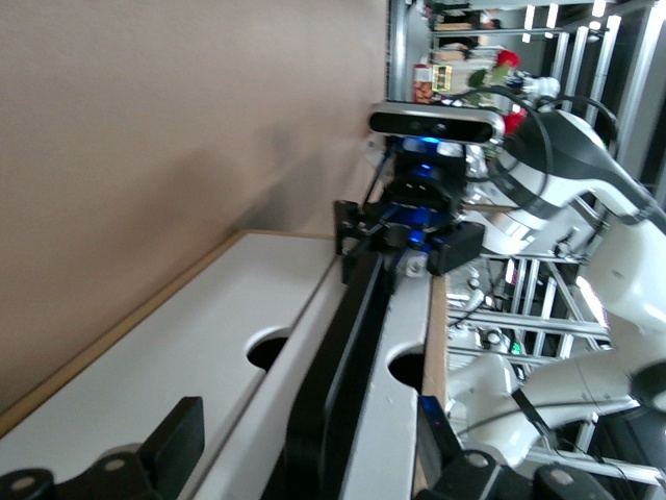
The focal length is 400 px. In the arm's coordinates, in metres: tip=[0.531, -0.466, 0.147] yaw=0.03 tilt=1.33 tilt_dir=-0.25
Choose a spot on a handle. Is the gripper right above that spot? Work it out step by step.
Handle: at (333, 385)
Going straight down, the gripper lands at: (19, 358)
Offset right in the picture ≈ -0.001 m
Offset up in the picture ≈ 0.013 m, ignoring height (the point only appears below the landing spot because of the viewpoint)
Picture right, in the arm's axes = (cos(yaw), sin(yaw)) = (cos(0.03), sin(0.03)) = (1.000, 0.030)
Picture up, in the arm's axes = (-sin(yaw), cos(yaw)) = (-0.030, 1.000)
Move = offset right · picture right + offset up · picture up = -0.001 · (1.000, 0.030) + 0.013 · (-0.030, 1.000) = (-0.001, 0.013) m
Goal = tip + move = (0.531, -0.466) + (-0.001, 0.013) = (0.530, -0.453) m
Length of the move = √((-0.001)² + 0.013²) = 0.013 m
Lined up (within 0.02 m)? 0.013 < 0.02, so yes
